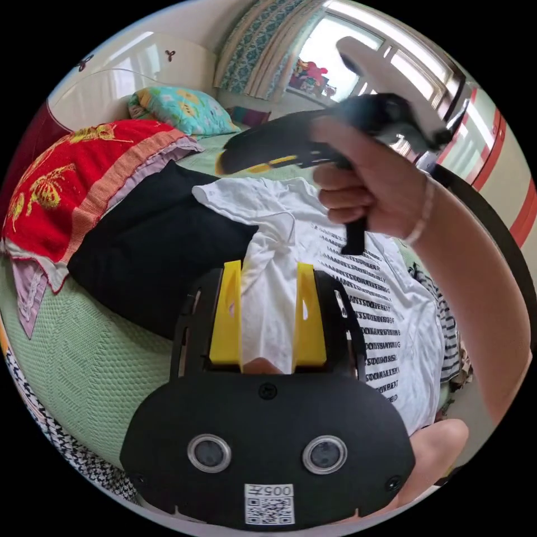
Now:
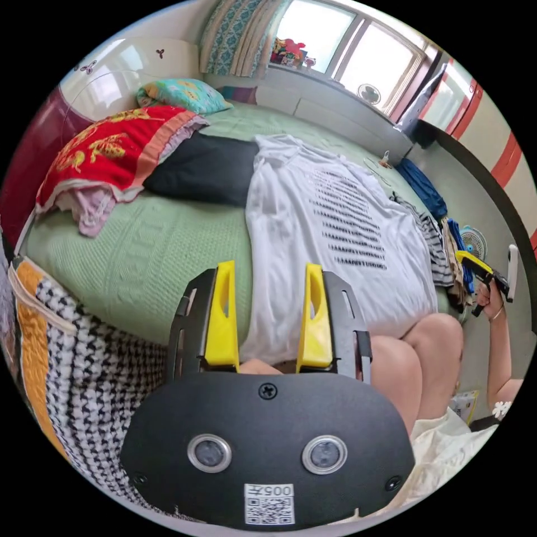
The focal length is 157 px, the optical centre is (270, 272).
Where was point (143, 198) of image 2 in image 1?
[69, 290]
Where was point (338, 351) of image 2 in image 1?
moved
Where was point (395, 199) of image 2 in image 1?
[416, 275]
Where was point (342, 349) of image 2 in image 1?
moved
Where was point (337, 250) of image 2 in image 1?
hidden
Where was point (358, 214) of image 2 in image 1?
[379, 320]
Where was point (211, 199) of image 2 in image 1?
[147, 325]
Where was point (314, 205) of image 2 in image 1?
hidden
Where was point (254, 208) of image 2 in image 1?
hidden
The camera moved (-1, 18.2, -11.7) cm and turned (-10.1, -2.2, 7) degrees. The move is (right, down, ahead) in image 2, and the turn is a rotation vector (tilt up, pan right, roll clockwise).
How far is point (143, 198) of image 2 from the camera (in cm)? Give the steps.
In image 1: (69, 290)
Lens distortion: too large to triangulate
Depth by eye ~ 22.6 cm
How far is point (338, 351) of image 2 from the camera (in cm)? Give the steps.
In image 1: it moved, so can't triangulate
Depth by eye ~ 6.5 cm
